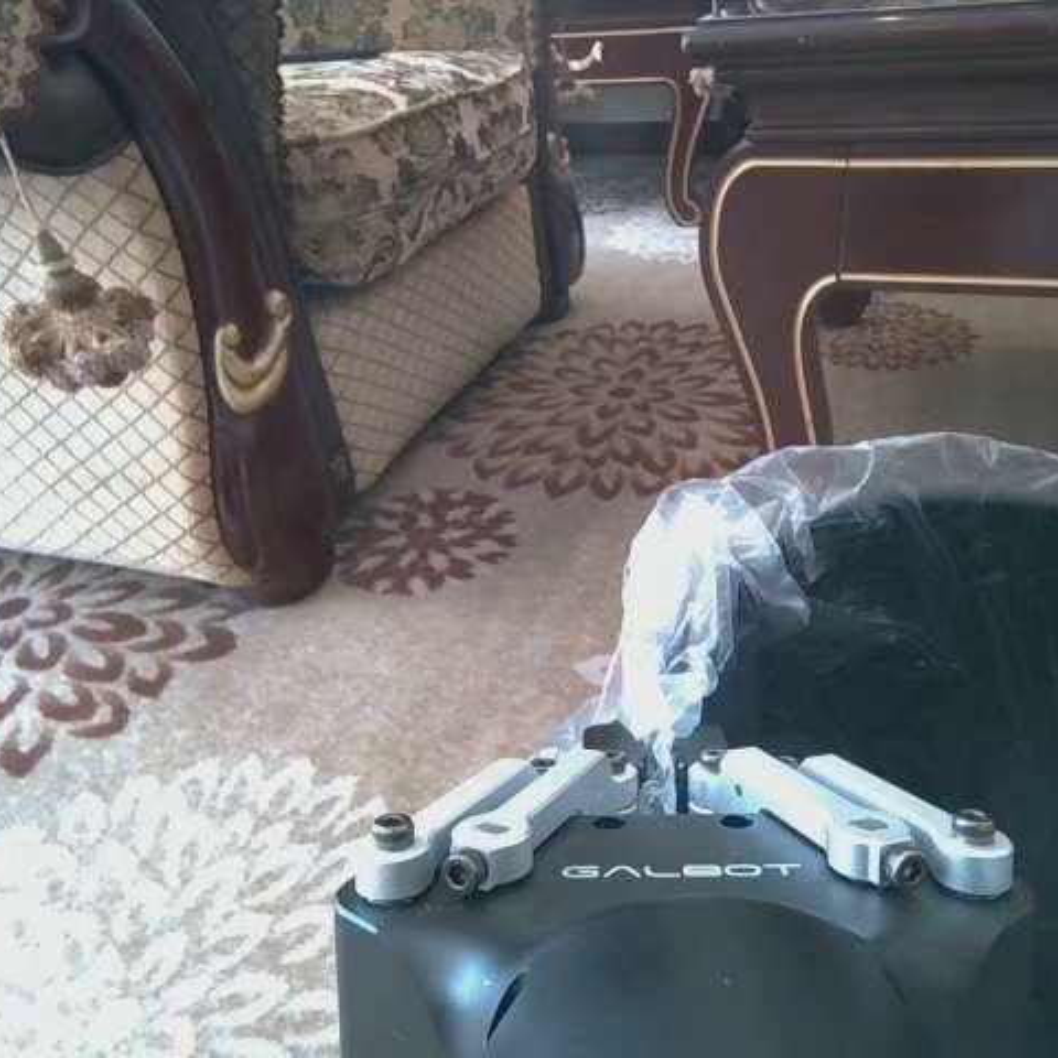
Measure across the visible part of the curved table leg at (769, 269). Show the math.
Physical size ≈ 26.0 cm
Endpoints: (762, 441), (774, 157)
Apparent size = √((774 - 762)² + (441 - 157)²) = 284 px
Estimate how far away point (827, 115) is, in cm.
66.3
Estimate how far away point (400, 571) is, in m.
0.969
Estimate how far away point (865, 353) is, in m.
1.349
